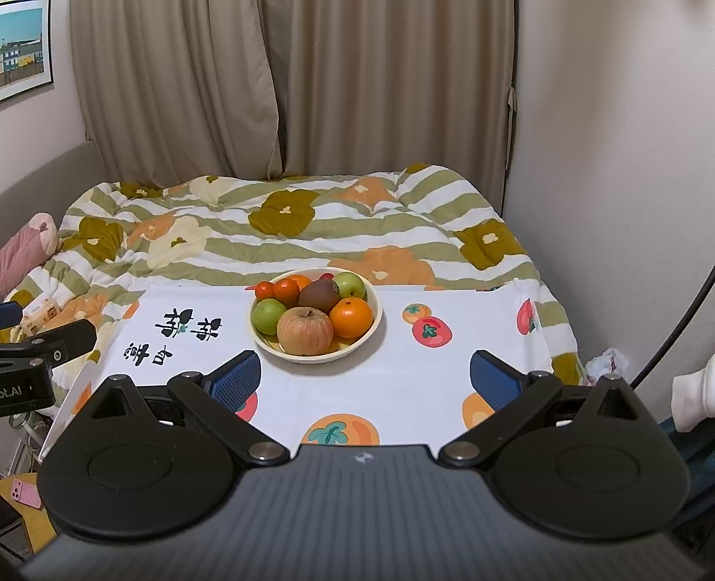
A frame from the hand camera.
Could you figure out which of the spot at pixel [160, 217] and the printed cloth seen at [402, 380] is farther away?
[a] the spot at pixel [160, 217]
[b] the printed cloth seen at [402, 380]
[a] the spot at pixel [160, 217]
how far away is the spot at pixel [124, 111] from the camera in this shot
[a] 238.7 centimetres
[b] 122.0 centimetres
[b] 122.0 centimetres
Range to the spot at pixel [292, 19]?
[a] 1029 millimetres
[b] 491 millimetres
[a] 1029 millimetres
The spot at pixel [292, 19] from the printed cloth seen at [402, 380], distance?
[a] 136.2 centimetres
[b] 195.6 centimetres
[a] 136.2 centimetres
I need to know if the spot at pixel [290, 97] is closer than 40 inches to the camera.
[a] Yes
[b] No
[b] No
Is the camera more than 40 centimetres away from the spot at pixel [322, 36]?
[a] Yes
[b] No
[a] Yes
